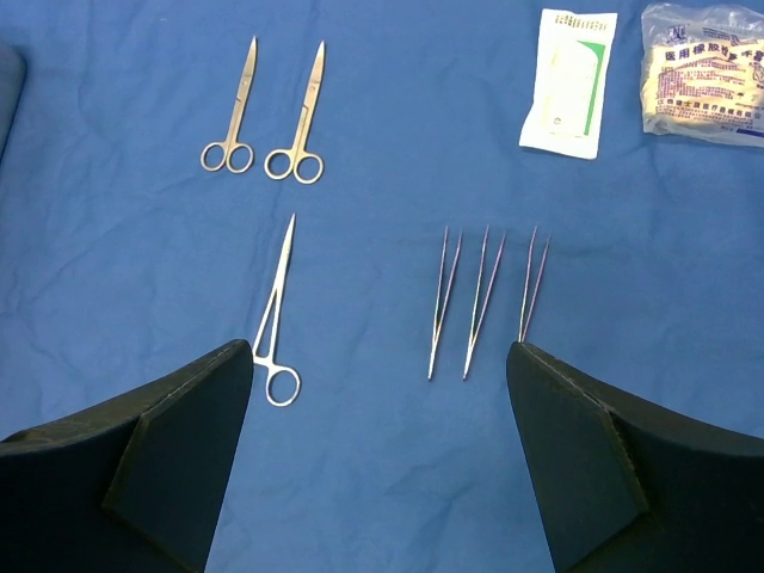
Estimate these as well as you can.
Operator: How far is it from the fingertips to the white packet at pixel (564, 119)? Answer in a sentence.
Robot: It measures 30.9 cm.
